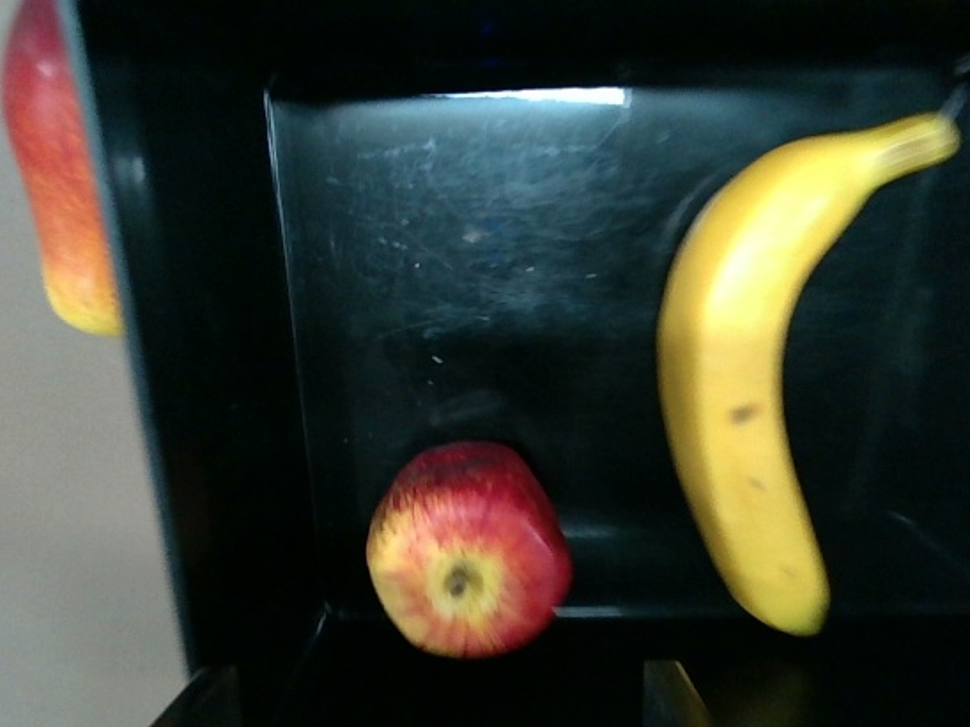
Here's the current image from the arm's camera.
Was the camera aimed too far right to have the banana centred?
No.
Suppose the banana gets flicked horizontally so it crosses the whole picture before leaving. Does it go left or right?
Left.
